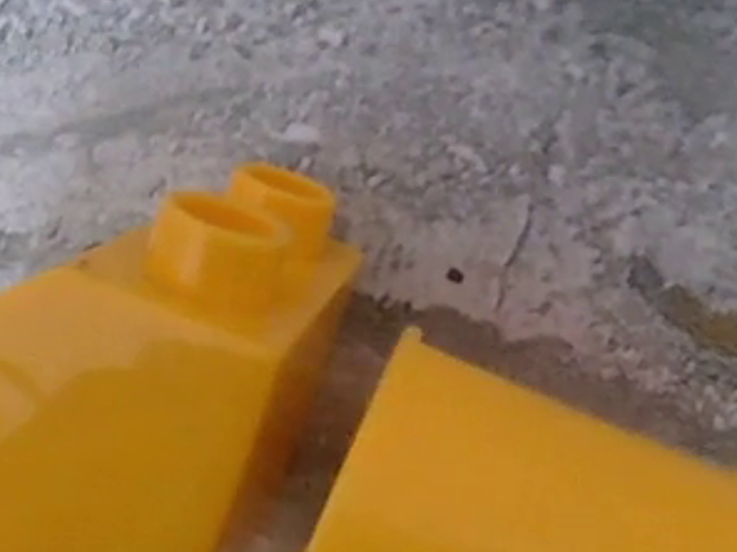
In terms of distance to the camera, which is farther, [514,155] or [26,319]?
[514,155]

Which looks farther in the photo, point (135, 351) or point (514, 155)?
point (514, 155)

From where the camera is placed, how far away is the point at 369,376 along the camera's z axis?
95mm

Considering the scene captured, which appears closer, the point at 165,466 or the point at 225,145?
the point at 165,466

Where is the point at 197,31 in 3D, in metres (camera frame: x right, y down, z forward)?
(-0.016, -0.023, 0.090)

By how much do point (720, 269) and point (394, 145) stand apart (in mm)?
31

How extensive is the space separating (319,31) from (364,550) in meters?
0.048

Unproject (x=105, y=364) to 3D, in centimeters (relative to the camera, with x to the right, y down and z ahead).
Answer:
(-1.7, 0.6, 6.4)

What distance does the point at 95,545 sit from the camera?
0.068 m

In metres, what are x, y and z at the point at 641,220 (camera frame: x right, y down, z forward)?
(0.024, -0.005, 0.086)

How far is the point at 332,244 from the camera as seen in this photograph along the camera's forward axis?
88 mm

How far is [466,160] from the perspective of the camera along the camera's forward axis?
0.088 m

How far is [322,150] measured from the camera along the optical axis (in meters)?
0.090

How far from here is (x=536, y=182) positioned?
87mm

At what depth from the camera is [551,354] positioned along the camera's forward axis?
0.298 feet

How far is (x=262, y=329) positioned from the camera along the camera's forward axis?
66 millimetres

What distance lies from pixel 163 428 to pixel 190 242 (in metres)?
0.013

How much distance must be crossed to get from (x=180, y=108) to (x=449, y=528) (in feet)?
0.161

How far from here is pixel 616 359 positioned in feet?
0.295

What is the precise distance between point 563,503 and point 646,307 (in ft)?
0.098
